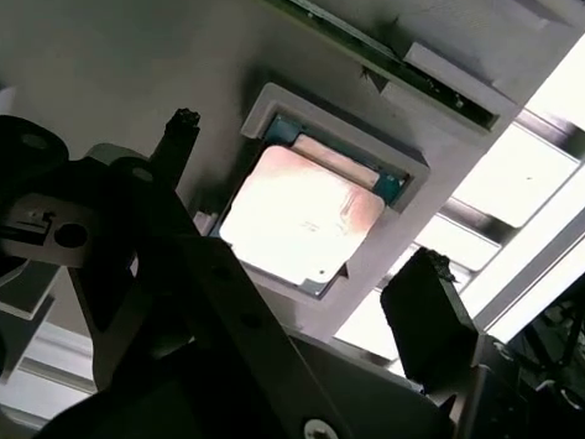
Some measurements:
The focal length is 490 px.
(1) distance from the cpu at (302,215) to the spot at (408,429) in centimeters?
Solution: ~8.6 cm
(2) what depth is the cpu at (302,215) at
Measure in centimeters.
Solution: ~15.6 cm
(3) For this image, determine the depth of the spot at (426,438). Measure in centimeters.
Solution: ~8.0 cm
(4) Camera distance of the spot at (104,36) in centimeters?
Solution: ~14.1 cm
(5) For this image, determine the depth of the spot at (151,64). Measure in centimeters.
Solution: ~14.6 cm
(6) Between the spot at (408,429) and the spot at (244,21), which is at greater depth?
Solution: The spot at (244,21)
(7) distance camera the spot at (163,30)
Measure in centimeters.
Solution: ~14.1 cm
